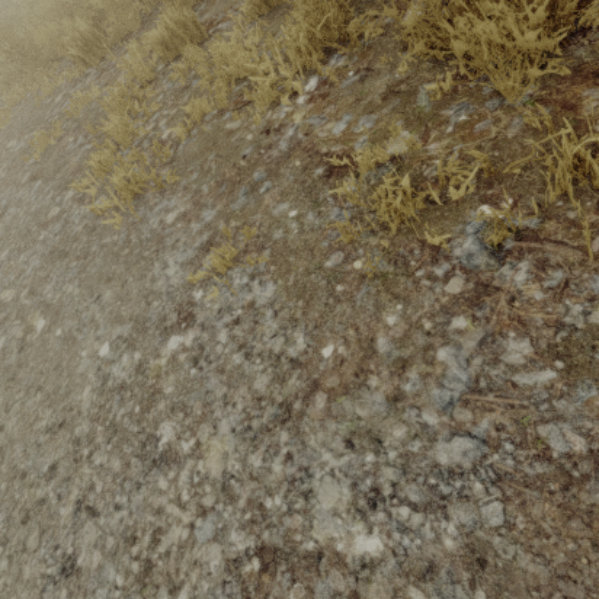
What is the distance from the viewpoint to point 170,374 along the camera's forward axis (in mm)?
1958

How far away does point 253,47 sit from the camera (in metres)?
3.00

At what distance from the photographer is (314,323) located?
5.68ft

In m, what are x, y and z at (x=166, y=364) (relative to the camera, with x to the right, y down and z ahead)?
(-0.58, 0.27, 2.00)

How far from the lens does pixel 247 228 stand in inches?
82.6

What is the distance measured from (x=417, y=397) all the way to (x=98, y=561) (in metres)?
1.26

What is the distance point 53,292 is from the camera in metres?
2.81

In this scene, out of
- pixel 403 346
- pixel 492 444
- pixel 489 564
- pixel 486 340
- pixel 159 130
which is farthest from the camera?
pixel 159 130

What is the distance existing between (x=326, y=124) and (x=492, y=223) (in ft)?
3.47

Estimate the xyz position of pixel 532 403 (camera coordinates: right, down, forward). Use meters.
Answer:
(0.58, 0.26, 1.29)

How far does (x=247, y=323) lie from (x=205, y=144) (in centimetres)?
144

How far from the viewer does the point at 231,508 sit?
1.54 metres

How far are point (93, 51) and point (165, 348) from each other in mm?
4683

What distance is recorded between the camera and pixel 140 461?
5.94ft

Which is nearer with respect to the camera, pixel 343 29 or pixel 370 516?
pixel 370 516

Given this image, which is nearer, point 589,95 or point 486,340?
point 486,340

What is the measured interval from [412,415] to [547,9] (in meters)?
1.60

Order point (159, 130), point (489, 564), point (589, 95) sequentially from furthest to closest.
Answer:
point (159, 130), point (589, 95), point (489, 564)

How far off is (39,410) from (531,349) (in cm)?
218

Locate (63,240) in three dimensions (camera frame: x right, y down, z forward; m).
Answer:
(-1.68, -0.42, 3.11)

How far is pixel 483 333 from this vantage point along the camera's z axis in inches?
56.4

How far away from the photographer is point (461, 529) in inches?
48.6

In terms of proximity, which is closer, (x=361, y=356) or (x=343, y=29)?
(x=361, y=356)
